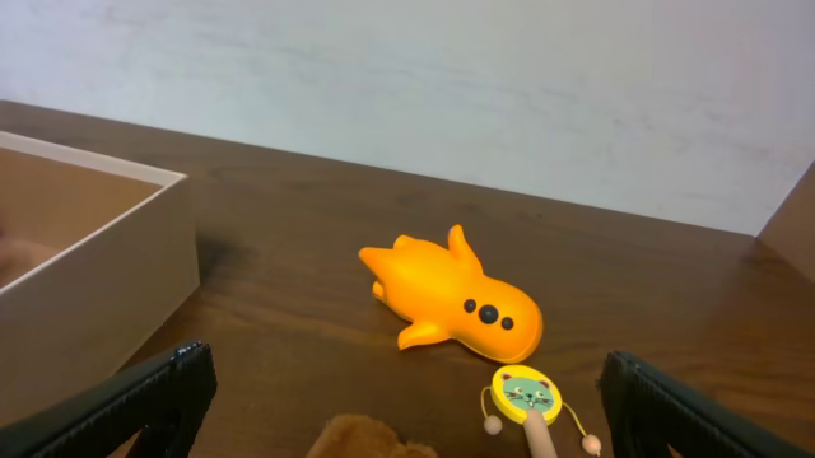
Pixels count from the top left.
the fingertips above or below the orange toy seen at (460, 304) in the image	below
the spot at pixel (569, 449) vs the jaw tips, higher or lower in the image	lower
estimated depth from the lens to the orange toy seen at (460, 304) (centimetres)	30.3
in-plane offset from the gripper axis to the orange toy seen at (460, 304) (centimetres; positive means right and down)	[4.0, 10.6]
